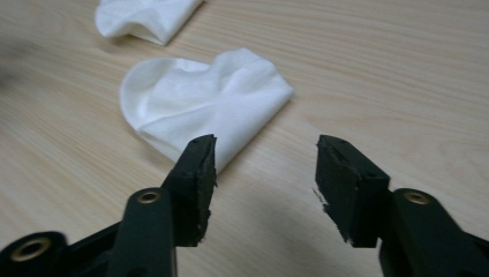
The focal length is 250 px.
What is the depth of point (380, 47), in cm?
19.4
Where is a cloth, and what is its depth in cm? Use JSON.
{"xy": [219, 113], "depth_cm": 15.0}
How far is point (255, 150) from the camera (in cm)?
15.3
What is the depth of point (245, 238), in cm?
12.6
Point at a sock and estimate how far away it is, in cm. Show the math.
Location: (147, 17)
Opposite edges: (96, 23), (183, 23)
Span in the image = 183 - 96 = 87 px
True span: about 7.6 cm
Distance = focal length * true span / span in the image = 250 * 7.6 / 87 = 21.8 cm
